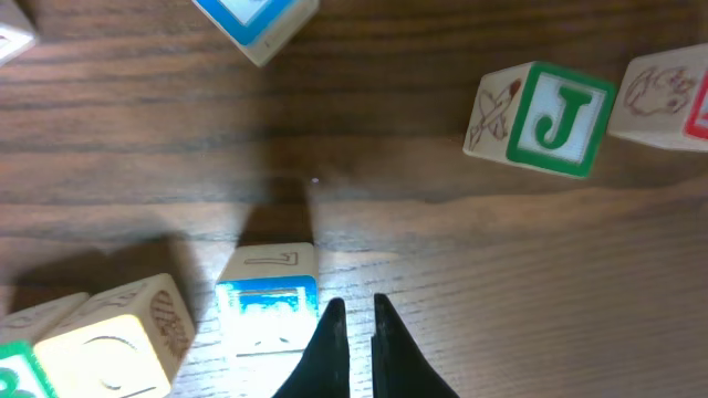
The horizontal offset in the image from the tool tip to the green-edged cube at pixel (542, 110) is 57 mm to the right.
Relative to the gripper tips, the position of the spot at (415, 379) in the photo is lower.
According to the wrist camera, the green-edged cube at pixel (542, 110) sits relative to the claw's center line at 51 mm up.
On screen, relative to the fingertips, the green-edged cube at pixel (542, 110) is higher.
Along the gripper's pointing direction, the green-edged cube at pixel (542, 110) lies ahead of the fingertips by 37 mm.
